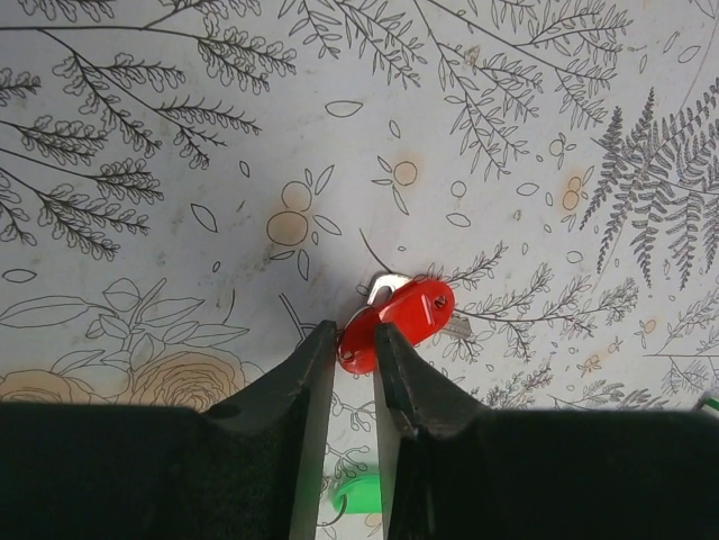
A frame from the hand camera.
Prompt: I'd like the distance from the camera to point (151,56).
Response: 10.4 centimetres

Prompt: which of point (391,395) and point (93,179) does the camera see from farther away
Response: point (93,179)

Prompt: Say the depth of point (262,89).
Response: 11.6 centimetres

Prompt: Estimate how far from the lens point (401,137) is.
Response: 13.8 centimetres

Prompt: Say the depth of point (440,278).
Response: 16.3 centimetres

Prompt: How far from the camera would you say point (35,151) is?
Response: 10.1 centimetres

Prompt: Report the point-to-point distance between point (440,278) and point (93,179).
Response: 11.4 centimetres

